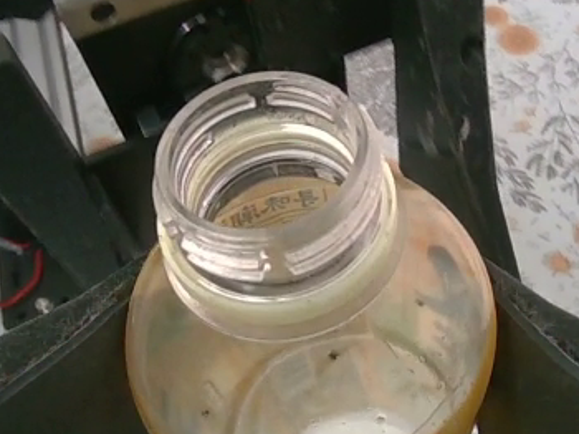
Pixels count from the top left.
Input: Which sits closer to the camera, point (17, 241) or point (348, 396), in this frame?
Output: Point (17, 241) and point (348, 396) differ in depth, and the closer of them is point (348, 396).
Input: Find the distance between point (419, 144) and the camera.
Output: Along the camera's viewing axis, point (419, 144) is 7.7 inches out.
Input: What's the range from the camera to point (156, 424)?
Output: The camera is separated from point (156, 424) by 4.1 inches.
